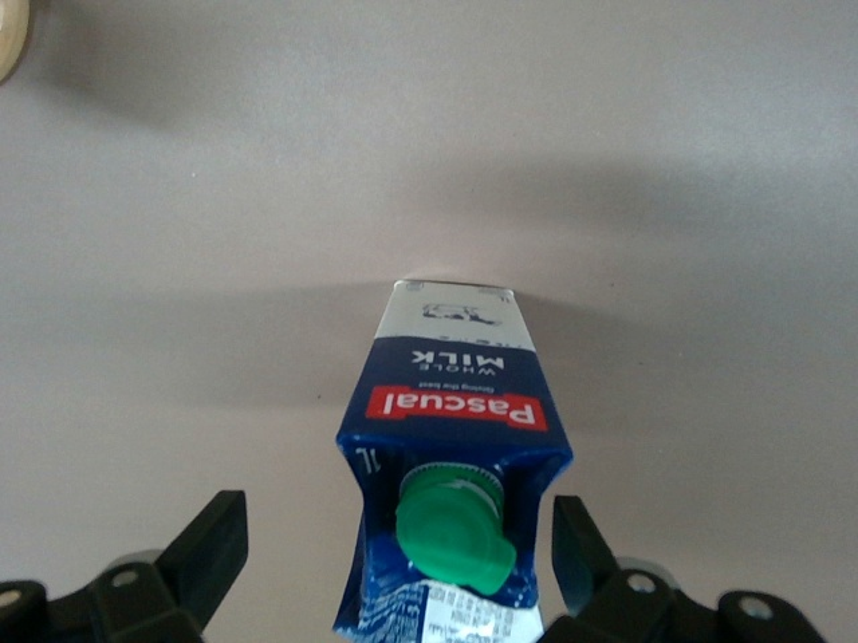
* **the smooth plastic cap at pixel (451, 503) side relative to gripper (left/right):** Right
